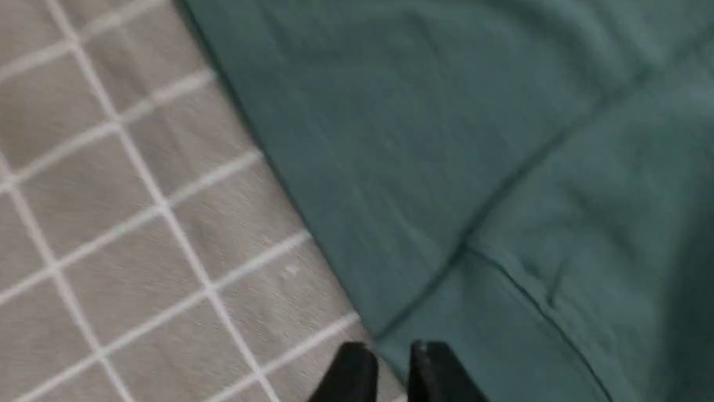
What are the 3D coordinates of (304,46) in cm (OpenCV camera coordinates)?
(-2.2, -6.4, 29.8)

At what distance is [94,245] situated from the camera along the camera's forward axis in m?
0.29

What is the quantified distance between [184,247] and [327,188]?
6.3cm

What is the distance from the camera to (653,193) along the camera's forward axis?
0.29 metres

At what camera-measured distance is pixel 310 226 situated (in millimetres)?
289

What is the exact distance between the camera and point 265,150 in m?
0.29

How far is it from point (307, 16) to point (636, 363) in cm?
19.6

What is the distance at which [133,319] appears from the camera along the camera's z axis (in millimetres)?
288

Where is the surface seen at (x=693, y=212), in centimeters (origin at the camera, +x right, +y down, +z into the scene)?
(13.9, 0.5, 29.0)

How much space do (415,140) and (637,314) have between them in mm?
115

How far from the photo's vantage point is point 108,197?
0.29 meters

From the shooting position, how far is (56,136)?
0.30 meters

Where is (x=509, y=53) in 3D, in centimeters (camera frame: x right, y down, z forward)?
(6.4, -6.2, 29.6)

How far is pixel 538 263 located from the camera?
28.9cm

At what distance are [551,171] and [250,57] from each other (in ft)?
0.44

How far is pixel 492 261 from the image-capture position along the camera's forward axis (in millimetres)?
290

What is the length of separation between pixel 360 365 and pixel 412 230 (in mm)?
190
